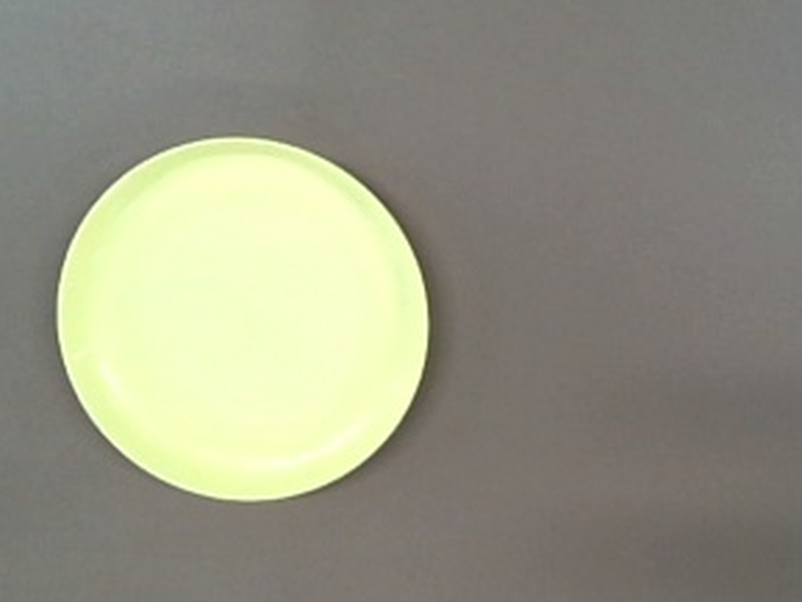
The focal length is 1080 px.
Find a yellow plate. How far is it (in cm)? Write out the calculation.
Location: (240, 287)
Opposite edges: (59, 317), (425, 317)
Apparent size = 425 - 59 = 366 px
Real size ≈ 18.4 cm
Depth = focal length · real size / apparent size = 1080 · 18.4 / 366 = 54.3 cm
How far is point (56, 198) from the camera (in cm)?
54.0
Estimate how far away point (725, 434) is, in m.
0.58
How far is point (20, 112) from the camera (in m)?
0.53
